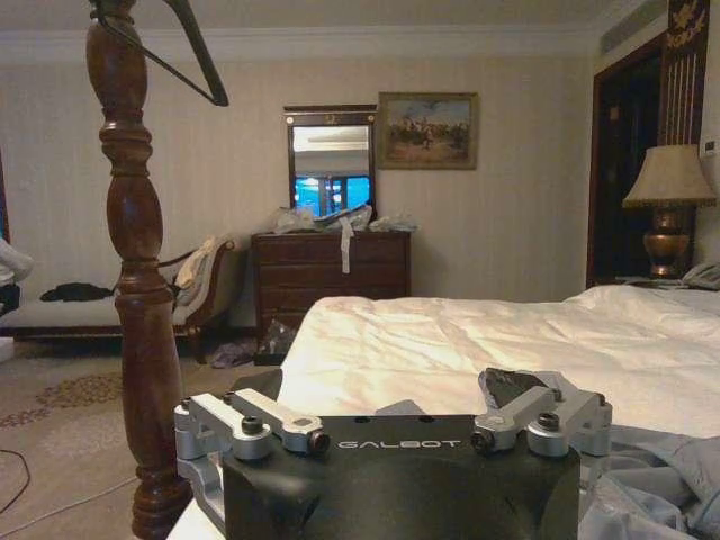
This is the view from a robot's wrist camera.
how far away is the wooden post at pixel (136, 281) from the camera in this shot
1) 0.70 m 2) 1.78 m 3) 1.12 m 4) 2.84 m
1
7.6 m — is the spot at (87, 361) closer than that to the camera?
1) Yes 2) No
1
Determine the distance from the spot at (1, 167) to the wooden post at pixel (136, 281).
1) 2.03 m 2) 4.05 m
2
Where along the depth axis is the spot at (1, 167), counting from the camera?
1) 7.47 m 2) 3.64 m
2
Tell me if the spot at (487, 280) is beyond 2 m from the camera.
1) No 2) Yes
2
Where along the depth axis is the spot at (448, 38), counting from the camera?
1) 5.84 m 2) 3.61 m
2
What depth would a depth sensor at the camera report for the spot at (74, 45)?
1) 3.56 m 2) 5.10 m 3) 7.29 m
1
